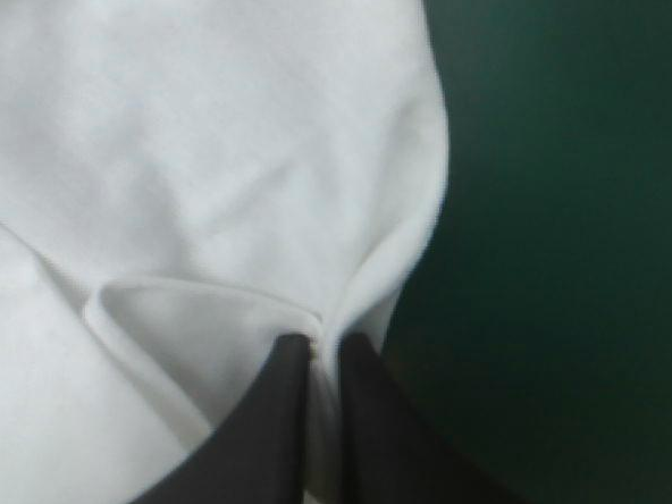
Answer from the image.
Prompt: Give the depth of the point at [162, 59] relative to the camera. Answer in cm. Just the number.
Response: 10.2

Prompt: How far from the camera would you say the T-shirt located at [191, 151] is? Answer in cm. Just the number.
Response: 10.8

Prompt: How far does the camera sit from the point at [657, 223]? Answer in cm. Just the number.
Response: 12.2

